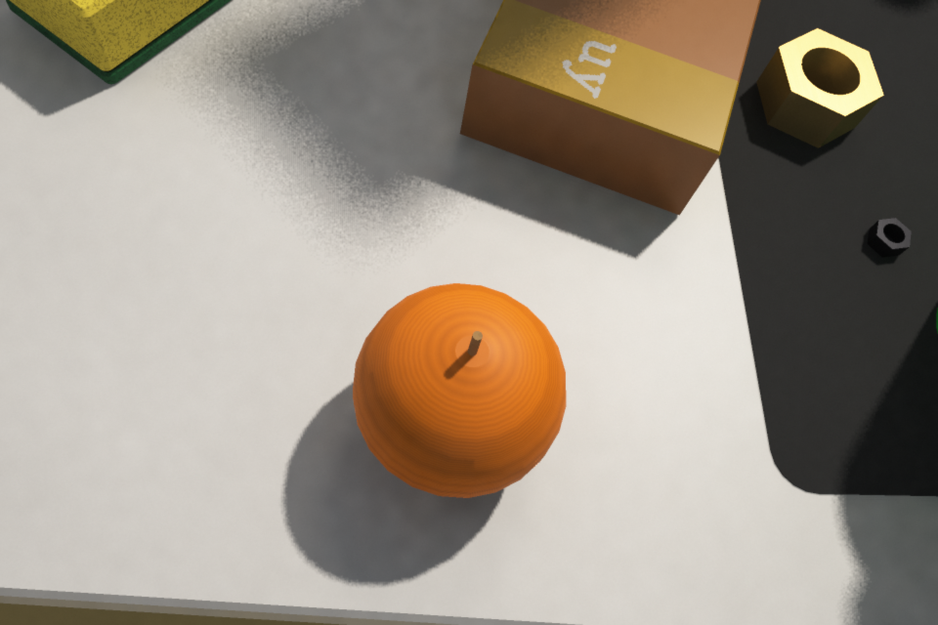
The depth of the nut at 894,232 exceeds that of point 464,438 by 0.104 m.
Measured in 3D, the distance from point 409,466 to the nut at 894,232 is 0.215 m.
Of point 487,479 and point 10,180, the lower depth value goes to point 487,479.
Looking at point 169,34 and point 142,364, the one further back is point 169,34.
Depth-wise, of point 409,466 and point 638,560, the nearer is point 409,466.
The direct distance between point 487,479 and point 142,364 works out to 0.118 m.
